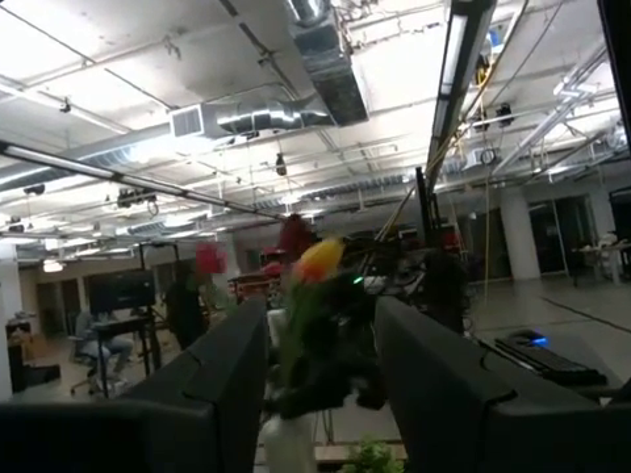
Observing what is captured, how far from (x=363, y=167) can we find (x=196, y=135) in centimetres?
234.4

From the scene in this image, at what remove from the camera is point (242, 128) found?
3.548 m

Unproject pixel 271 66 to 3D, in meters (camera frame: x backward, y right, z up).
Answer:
(-3.310, -0.350, 1.327)

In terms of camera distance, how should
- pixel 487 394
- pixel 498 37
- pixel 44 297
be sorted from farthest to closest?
1. pixel 44 297
2. pixel 498 37
3. pixel 487 394

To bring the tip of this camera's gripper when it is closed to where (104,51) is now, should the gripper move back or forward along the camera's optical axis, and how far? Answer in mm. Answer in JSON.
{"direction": "forward", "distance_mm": 2678}

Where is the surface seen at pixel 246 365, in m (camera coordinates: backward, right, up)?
(-0.074, -0.012, -0.023)

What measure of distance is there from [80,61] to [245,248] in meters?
2.623

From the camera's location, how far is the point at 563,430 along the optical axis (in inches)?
1.85

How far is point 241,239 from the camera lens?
494.1 centimetres

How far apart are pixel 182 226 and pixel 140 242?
0.532m

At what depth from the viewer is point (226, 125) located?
3.522 metres

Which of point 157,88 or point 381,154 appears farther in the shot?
point 381,154

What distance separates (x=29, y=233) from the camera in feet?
15.423

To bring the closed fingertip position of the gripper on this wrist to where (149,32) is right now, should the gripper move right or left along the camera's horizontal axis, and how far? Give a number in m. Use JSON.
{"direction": "left", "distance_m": 1.095}

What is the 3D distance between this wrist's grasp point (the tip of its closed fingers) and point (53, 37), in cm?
324.5

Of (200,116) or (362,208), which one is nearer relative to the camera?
(200,116)

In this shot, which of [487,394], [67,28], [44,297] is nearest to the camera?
[487,394]

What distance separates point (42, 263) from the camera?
4.711 m

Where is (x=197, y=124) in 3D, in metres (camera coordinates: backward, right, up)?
(-3.470, -0.980, 0.931)

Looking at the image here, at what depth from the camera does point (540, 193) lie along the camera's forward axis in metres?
4.933

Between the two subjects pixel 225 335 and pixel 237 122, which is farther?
pixel 237 122

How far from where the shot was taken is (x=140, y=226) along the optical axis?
4970 mm

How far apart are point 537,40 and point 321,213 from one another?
271.1cm

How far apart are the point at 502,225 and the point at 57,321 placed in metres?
5.163

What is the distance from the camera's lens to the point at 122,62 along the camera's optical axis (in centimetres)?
292.9

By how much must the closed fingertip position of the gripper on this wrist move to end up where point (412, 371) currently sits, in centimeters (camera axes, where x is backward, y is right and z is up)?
(2.6, 1.7, -0.6)

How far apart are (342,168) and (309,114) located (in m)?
1.684
